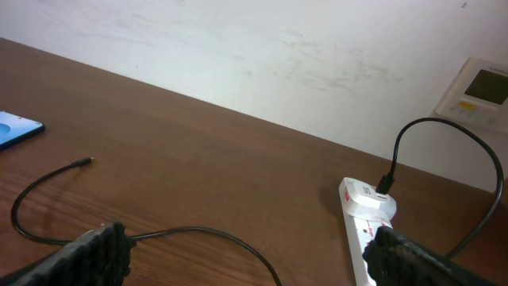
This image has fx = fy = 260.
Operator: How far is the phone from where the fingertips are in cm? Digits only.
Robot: 42.4
